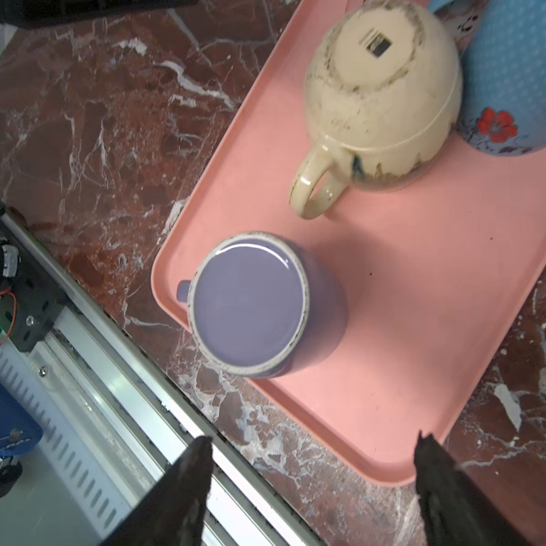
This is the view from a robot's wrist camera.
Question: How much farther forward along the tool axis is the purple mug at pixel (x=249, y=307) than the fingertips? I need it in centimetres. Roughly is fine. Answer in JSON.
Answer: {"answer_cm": 8}

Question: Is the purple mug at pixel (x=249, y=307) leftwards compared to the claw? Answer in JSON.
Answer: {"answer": true}

